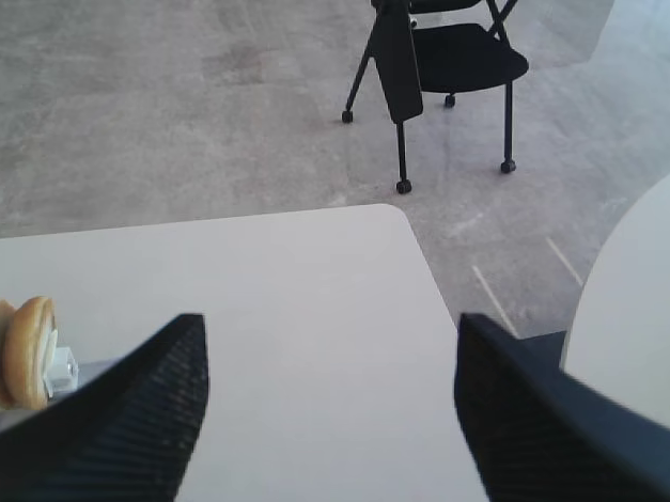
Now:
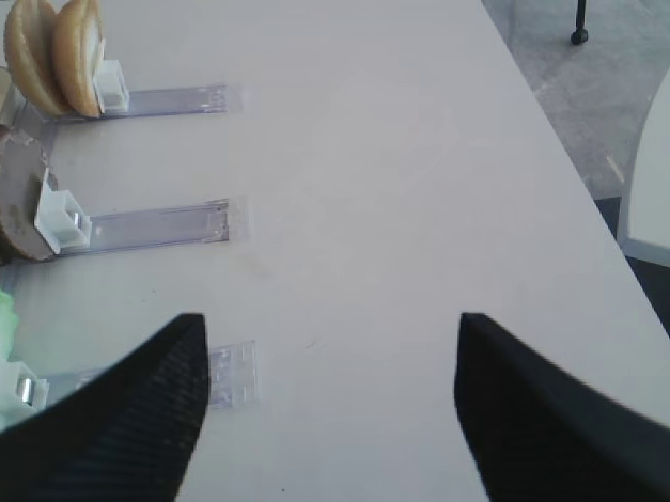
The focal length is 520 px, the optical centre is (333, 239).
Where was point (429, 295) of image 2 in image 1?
out of view
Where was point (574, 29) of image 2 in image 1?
[503, 160]
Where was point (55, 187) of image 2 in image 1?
out of view
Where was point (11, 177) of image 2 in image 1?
out of view
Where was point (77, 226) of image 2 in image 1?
out of view
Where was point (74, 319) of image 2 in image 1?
out of view
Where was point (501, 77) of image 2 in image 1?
[435, 329]
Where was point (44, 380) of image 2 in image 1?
out of view
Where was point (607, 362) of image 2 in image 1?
out of view
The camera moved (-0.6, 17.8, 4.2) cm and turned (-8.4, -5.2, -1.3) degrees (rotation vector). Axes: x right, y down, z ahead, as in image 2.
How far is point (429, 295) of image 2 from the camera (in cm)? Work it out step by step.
In image 1: out of view, so can't triangulate
Depth by eye ≈ 36.5 cm
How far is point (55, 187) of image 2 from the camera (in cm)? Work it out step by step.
In image 1: out of view, so can't triangulate
Depth by eye ≈ 36.9 cm
